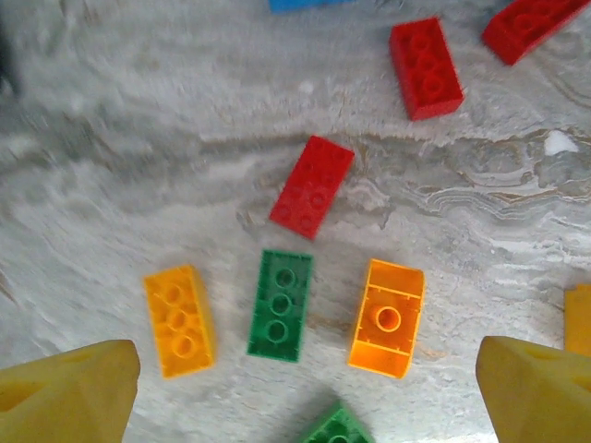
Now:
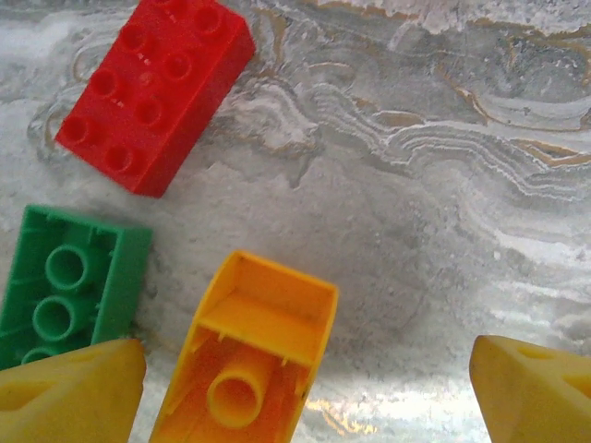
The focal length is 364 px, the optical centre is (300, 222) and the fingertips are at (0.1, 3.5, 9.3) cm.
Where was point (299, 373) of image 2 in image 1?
[416, 302]
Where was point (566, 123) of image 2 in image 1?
[513, 182]
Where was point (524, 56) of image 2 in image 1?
[486, 152]
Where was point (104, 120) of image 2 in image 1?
[294, 205]
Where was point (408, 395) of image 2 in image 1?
[460, 332]
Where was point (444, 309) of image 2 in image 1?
[471, 283]
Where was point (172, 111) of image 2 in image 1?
[326, 198]
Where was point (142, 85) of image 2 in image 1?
[312, 187]
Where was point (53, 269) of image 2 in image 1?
[277, 280]
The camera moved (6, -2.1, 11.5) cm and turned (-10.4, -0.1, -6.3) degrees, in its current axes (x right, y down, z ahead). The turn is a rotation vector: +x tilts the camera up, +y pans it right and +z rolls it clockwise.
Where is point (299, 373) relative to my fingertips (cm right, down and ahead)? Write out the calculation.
Match in image 1: (416, 302)
Lens distortion: small
Without the rotation = (416, 302) rotated by (10.4, 0.1, 6.3) degrees = (408, 247)
Disparity in y = 247 − 373 = -126 px
Pixels from centre = 247 − 222 = 25 px
Depth = (focal length × move down − pixels from centre × move ahead) ÷ disparity = (364 × (-2.1) − 25 × 11.5) ÷ (-126) = (-764.4 − 287.5) ÷ (-126) = -1051.9 ÷ (-126) = 8.3 cm
Right of the camera = (x − centre x) × depth ÷ focal length = (299 − 300) × 8.3 ÷ 364 = 0.0 cm
Down from the camera = (y − centre y) × depth ÷ focal length = (373 − 222) × 8.3 ÷ 364 = 3.4 cm
From the fingertips = (right, down, depth) − fingertips = (0.0, 3.4, 8.3) − (0.1, 3.5, 9.3) = (-0.1, -0.1, -1.0) cm
Between the fingers? yes
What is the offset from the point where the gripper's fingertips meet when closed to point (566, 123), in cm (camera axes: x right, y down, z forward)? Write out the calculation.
Match in image 1: (513, 182)
Lens distortion: small, but the parallax is too slight for a reliable depth
Depth ≈ 12.1 cm
Right of the camera ≈ 9.0 cm
Down from the camera ≈ -3.3 cm
From the fingertips = (right, down, depth) − fingertips = (9.0, -3.3, 12.1) − (0.1, 3.5, 9.3) = (8.9, -6.8, 2.8) cm
Between the fingers? no
